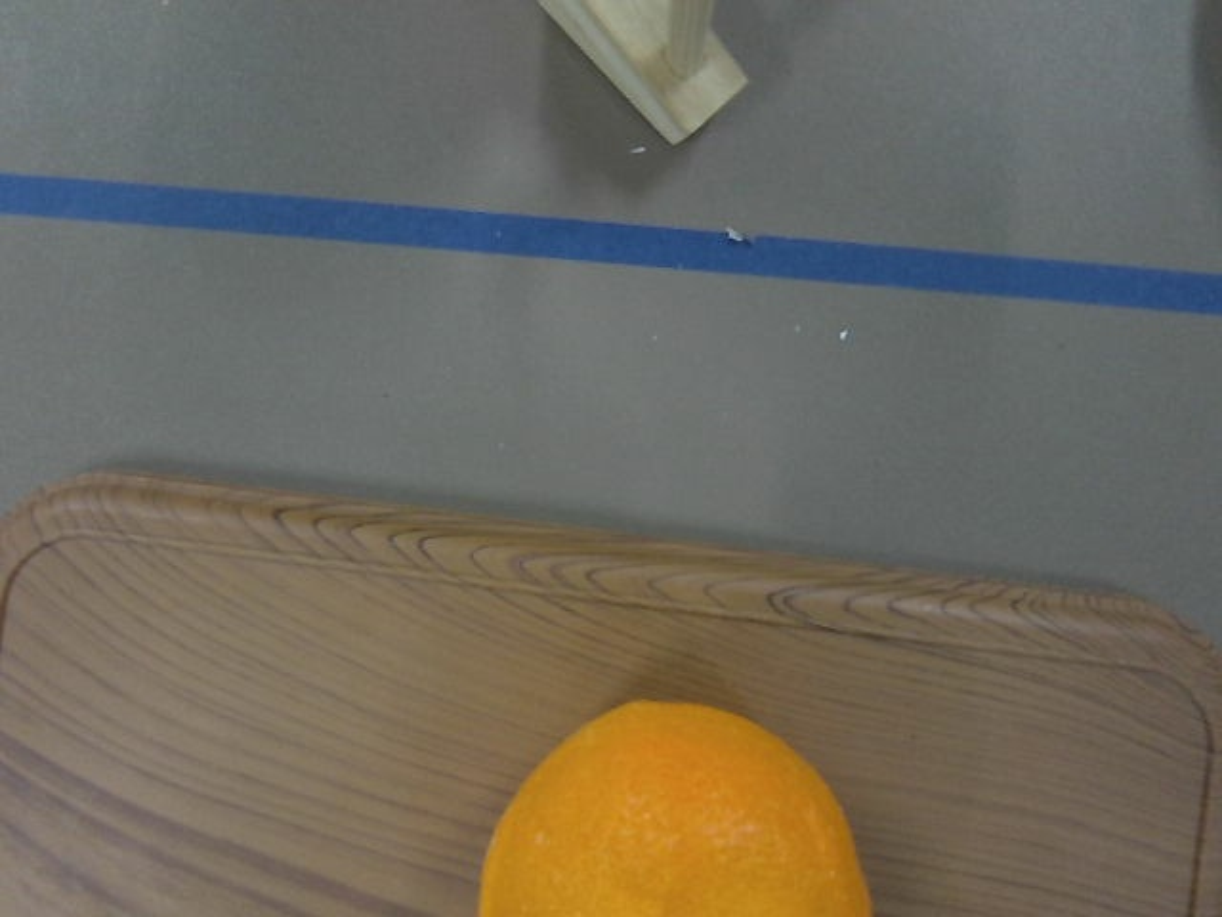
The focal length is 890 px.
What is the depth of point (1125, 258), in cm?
22.1
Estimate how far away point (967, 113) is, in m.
0.22
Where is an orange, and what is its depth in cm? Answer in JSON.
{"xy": [673, 810], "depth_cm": 15.3}
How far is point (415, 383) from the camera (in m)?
0.22
